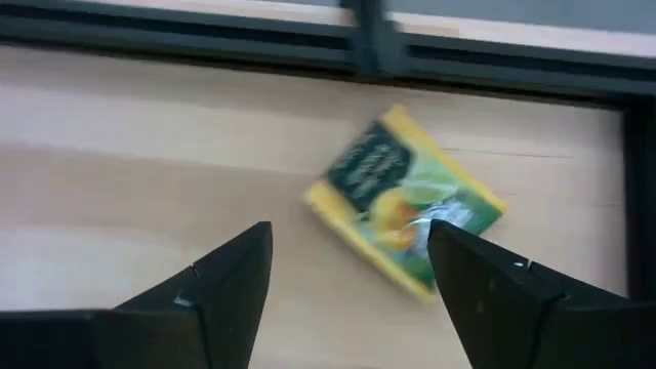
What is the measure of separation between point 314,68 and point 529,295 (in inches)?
5.78

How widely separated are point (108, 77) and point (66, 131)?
36mm

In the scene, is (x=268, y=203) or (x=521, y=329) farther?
(x=268, y=203)

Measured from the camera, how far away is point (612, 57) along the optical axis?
16.0 cm

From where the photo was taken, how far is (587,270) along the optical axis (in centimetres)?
16.2

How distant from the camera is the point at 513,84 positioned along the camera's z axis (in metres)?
0.164

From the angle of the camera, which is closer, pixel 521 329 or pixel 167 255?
pixel 521 329

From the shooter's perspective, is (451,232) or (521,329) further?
(451,232)

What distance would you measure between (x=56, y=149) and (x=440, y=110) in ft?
0.667

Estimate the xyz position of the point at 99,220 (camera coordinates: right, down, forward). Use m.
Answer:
(-0.116, 0.019, 0.169)

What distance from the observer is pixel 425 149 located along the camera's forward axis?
17.0 cm

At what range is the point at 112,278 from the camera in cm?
16.5

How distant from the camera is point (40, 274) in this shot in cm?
16.5

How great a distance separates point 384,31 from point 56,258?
19.5cm

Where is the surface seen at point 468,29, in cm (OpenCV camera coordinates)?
(7.6, -8.3, 17.7)

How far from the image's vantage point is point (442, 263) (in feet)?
0.317

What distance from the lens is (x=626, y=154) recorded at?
169 millimetres

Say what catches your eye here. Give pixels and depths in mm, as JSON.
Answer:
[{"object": "black frame rail", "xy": [306, 46], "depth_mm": 164}]
